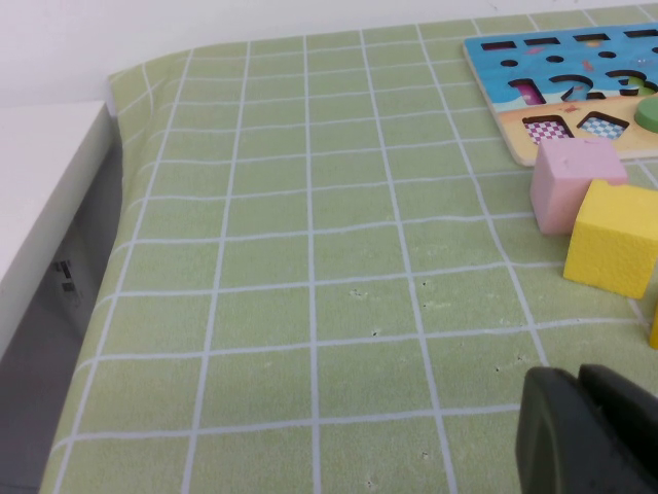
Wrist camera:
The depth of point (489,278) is 14 inches.
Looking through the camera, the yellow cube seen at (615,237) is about 12 inches away.
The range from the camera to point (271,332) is 13 inches.
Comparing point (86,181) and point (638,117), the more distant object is point (86,181).
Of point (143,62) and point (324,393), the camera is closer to point (324,393).
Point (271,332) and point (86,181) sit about 12 inches from each other.
